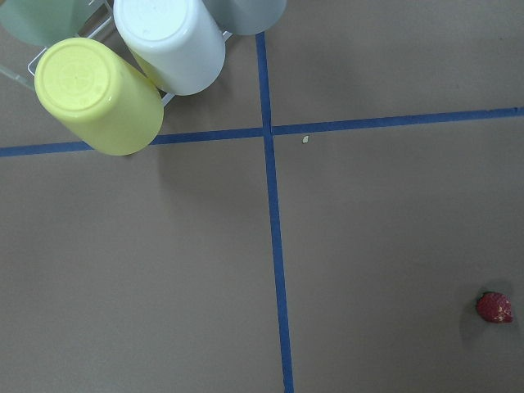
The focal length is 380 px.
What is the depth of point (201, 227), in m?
0.398
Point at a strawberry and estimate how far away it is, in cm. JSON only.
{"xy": [494, 306], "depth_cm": 36.6}
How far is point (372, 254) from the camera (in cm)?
39.6
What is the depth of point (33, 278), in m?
0.396
